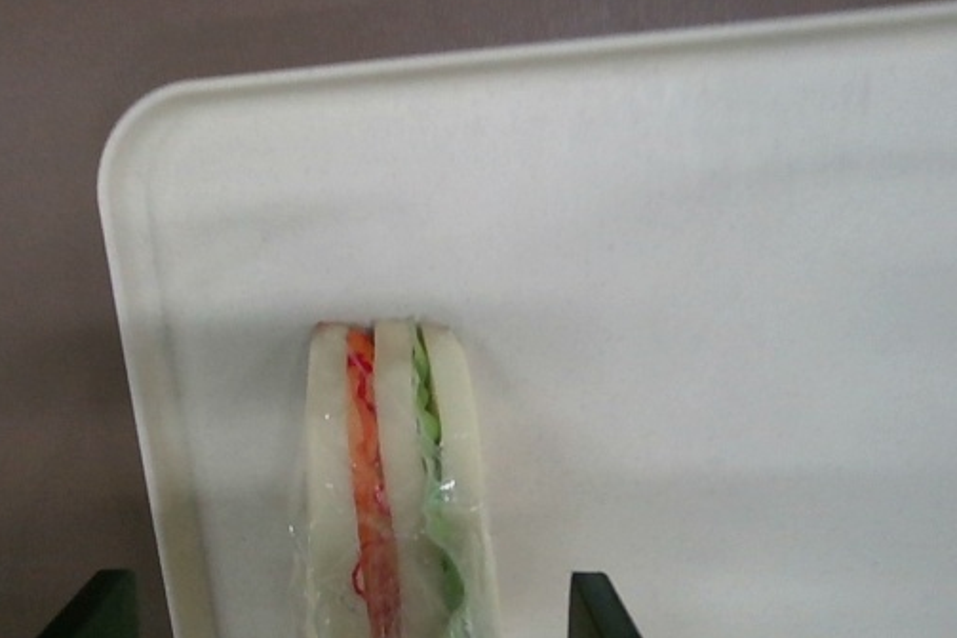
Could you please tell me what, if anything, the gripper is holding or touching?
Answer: The gripper doesn't appear to be holding or touching anything.
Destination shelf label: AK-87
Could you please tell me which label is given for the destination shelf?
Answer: AK-87
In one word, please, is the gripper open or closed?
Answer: Open
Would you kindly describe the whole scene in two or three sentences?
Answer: A sandwich in clear plastic wrap, with orange-red and green fillings between pale slices of bread, lies on a cream-colored tray with rounded corners. The tray rests on a brownish surface. Two dark gripper fingertips are visible at the bottom edge of the photo, on either side of the sandwich.
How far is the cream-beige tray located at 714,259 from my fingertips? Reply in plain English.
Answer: Around 14.5 cm, I'd say.
